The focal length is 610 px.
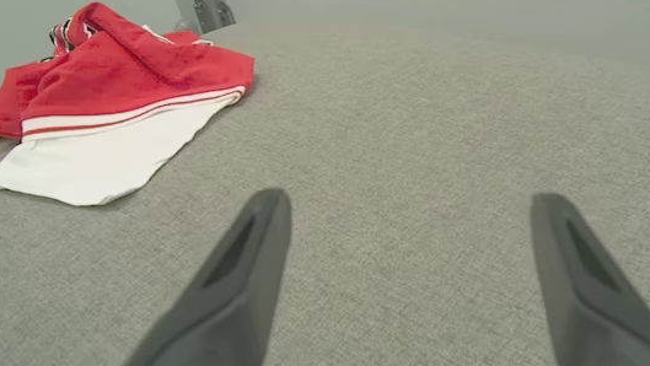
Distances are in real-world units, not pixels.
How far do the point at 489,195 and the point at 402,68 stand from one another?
0.599 feet

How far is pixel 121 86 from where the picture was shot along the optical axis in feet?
1.562

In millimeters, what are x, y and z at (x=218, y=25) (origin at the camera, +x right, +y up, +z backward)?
(-198, 297, -1146)

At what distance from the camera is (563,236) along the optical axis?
9.1 centimetres

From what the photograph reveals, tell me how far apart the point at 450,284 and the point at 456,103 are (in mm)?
160

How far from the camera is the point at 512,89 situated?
0.387m

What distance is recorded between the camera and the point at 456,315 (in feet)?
0.790

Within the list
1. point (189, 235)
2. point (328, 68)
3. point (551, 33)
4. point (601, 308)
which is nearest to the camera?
point (601, 308)

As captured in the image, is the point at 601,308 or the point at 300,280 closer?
the point at 601,308

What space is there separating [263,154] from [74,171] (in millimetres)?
133

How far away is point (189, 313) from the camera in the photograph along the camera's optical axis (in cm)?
8.1

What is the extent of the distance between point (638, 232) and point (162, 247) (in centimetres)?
23.3

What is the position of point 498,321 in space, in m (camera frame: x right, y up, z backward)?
(0.068, -0.054, -0.232)

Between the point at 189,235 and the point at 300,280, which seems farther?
the point at 189,235

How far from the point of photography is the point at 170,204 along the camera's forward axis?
35.8 centimetres

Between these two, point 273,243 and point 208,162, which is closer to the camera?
point 273,243

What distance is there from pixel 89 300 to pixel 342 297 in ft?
0.433

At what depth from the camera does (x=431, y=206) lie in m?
0.298

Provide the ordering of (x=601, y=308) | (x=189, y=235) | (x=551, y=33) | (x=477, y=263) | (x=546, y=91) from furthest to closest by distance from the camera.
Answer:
1. (x=551, y=33)
2. (x=546, y=91)
3. (x=189, y=235)
4. (x=477, y=263)
5. (x=601, y=308)

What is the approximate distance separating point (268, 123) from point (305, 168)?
7.0 centimetres

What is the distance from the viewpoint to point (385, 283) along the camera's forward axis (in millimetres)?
264

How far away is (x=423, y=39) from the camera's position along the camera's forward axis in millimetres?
506

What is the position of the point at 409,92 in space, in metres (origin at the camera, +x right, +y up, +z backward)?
(0.058, 0.062, -0.405)
